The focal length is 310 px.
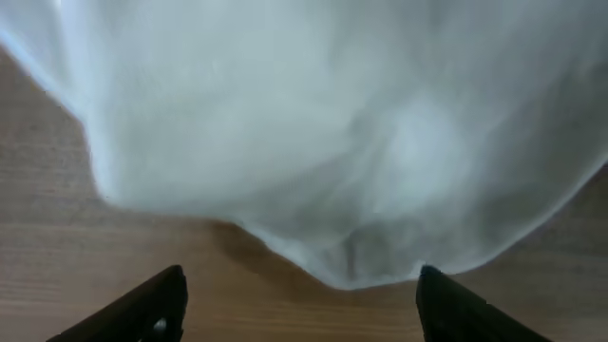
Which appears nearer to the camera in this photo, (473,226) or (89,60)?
(89,60)

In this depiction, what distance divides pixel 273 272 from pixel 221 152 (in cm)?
6.1

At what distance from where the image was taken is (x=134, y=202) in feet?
0.322

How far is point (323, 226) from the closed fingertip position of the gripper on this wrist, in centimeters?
2.1

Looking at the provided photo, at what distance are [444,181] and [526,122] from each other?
1.07 inches

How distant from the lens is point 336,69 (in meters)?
0.076

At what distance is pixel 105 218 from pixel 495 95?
0.415ft

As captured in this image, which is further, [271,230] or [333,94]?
[271,230]

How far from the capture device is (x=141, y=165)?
9.0cm

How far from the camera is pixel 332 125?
84 mm

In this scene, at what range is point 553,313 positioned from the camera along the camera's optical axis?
0.495 ft

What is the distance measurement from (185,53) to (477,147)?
8.3cm

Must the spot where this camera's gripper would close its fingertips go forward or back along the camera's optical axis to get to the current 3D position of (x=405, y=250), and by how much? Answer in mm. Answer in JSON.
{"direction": "forward", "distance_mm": 23}

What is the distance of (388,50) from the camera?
7.3 cm

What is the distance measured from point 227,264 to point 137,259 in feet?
0.114

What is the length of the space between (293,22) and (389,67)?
2.6cm

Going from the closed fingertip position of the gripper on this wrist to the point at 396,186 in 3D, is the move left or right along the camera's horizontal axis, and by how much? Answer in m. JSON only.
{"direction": "right", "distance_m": 0.030}

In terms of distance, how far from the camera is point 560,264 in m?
0.127

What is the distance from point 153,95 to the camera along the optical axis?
7.8 centimetres

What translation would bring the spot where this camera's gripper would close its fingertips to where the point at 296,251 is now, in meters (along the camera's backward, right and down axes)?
(-0.020, -0.002, -0.004)

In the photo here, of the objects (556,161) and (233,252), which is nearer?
(556,161)

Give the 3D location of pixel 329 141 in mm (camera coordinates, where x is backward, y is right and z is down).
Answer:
(-86, 7, -9)

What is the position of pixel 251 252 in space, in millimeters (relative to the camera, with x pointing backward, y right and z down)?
(-118, -20, 31)

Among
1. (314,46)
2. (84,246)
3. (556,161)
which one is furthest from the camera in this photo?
(84,246)

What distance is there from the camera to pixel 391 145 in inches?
3.48

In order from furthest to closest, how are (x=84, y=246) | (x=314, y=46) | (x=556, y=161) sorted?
(x=84, y=246) > (x=556, y=161) > (x=314, y=46)

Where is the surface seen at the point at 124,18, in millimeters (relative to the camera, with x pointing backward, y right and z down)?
(-67, -39, -34)
